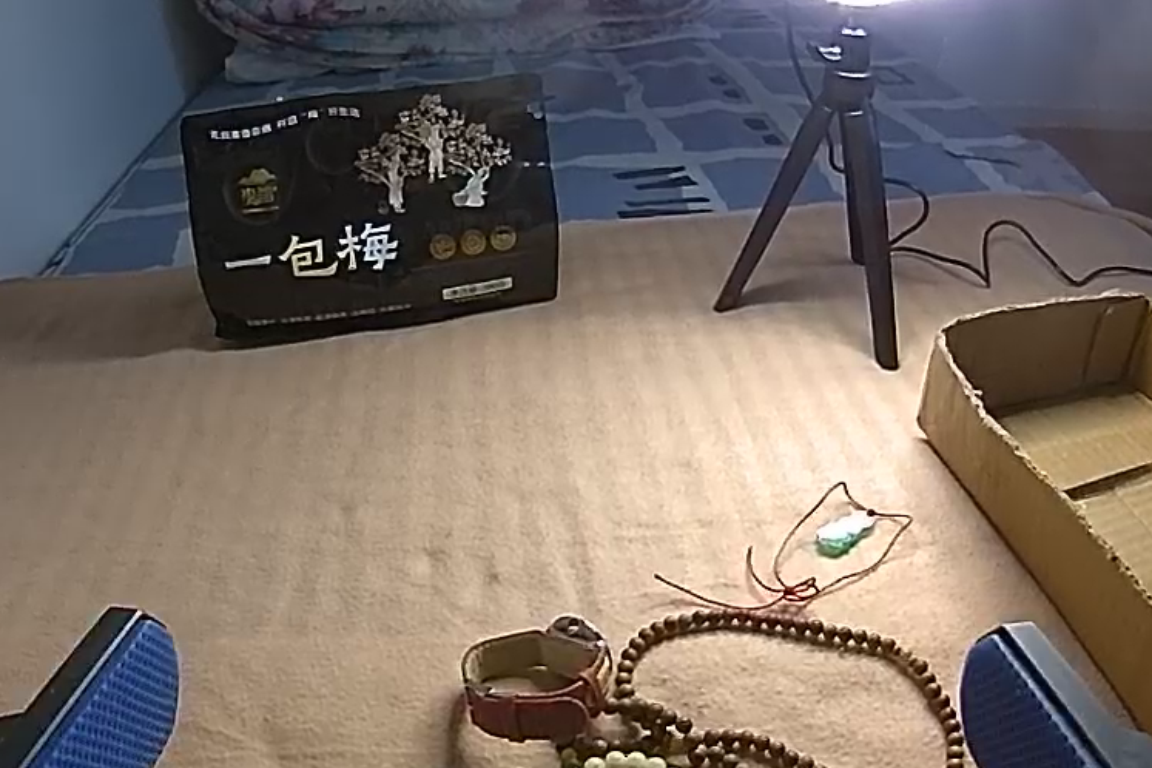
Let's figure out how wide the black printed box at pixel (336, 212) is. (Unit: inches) 5.9 inches.
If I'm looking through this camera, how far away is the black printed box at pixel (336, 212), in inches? 23.1 inches.
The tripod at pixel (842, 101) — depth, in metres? 0.541 metres.
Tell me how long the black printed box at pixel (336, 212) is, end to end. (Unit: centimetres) 23.4 centimetres.
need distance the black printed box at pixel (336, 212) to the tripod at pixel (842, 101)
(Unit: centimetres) 32.1 centimetres.
